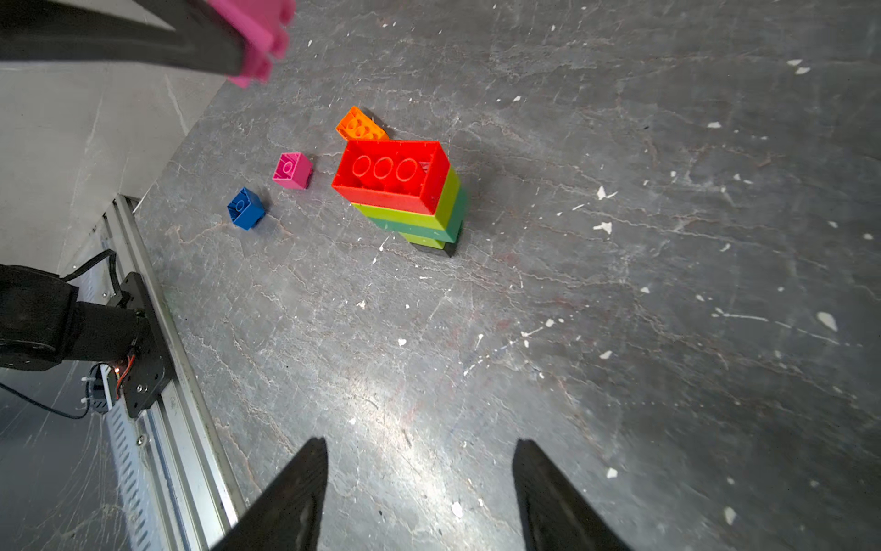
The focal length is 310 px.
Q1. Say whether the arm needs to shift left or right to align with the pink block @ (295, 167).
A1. left

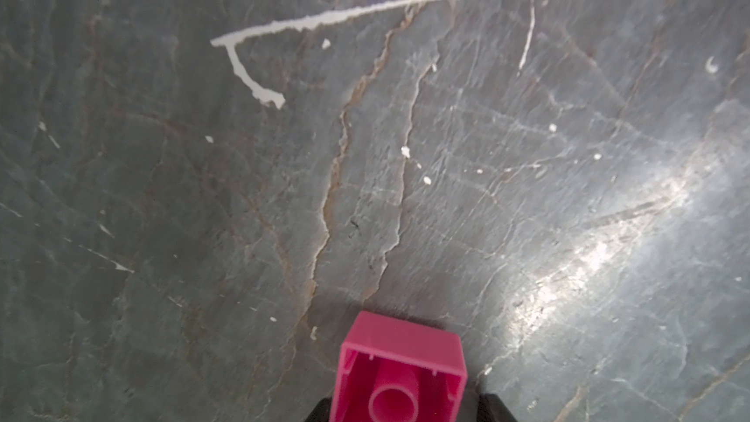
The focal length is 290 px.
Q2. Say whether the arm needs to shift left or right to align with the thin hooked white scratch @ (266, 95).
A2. left

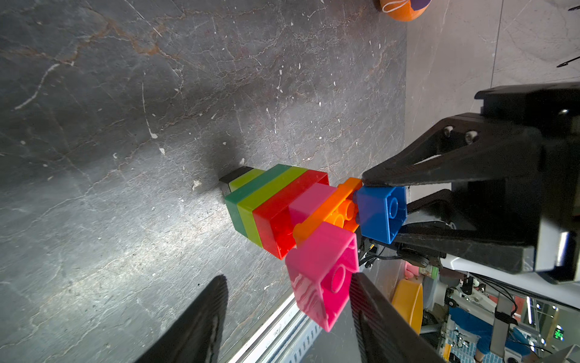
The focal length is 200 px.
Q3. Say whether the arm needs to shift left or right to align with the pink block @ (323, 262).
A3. right

